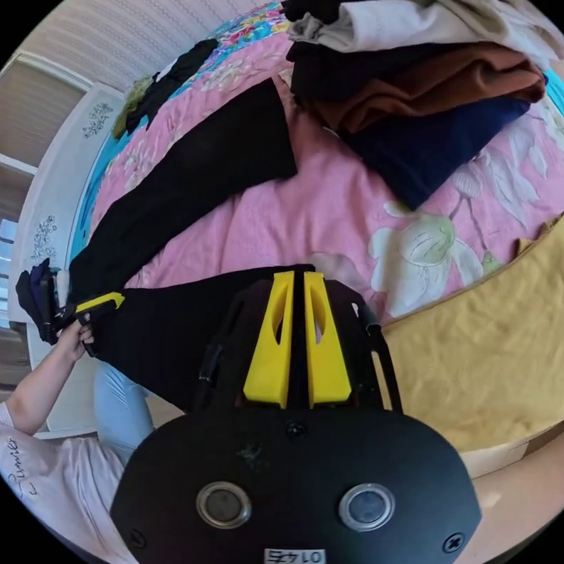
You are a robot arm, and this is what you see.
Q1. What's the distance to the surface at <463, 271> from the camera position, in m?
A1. 0.126 m

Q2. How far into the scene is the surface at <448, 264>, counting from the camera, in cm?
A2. 13.2 cm

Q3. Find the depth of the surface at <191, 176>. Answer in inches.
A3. 11.0 in

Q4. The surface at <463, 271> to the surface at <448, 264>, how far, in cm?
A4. 1.6 cm

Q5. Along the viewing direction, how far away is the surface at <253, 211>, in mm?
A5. 217 mm

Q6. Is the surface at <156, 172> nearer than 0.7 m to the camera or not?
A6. yes

